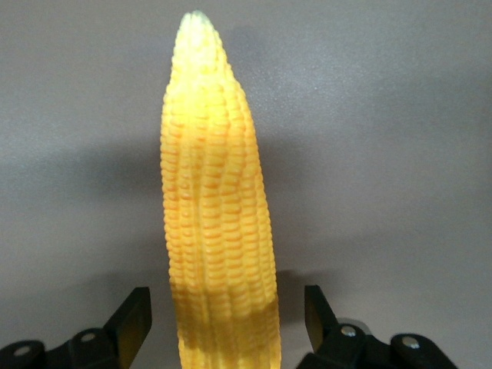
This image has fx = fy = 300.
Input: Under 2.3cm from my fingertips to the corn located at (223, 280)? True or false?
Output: False
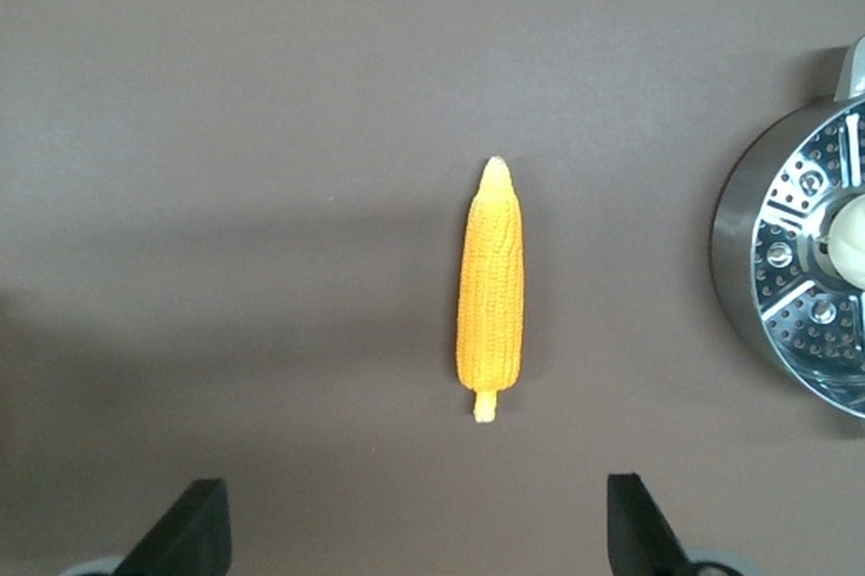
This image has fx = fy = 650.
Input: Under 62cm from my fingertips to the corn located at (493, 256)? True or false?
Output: True
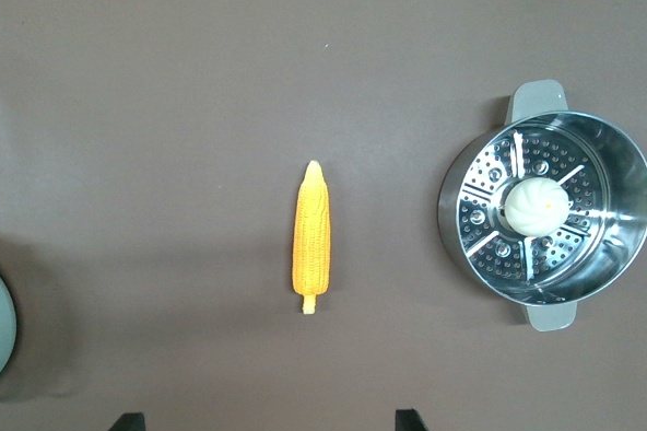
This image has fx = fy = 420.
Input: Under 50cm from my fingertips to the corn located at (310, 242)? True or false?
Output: True
